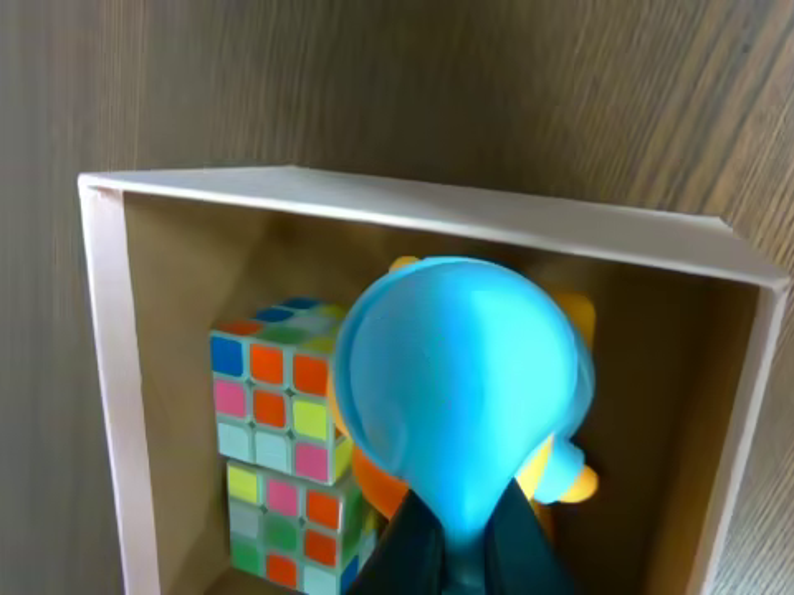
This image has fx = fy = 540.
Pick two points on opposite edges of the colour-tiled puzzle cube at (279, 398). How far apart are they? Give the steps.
Real size ≈ 7.0 cm
Opposite edges: (276, 307), (283, 472)
Size in pixels = sqrt((283 - 276)^2 + (472 - 307)^2) = 165 px
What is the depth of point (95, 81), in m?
0.27
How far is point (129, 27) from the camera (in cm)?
25.9
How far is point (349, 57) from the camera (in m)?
0.23
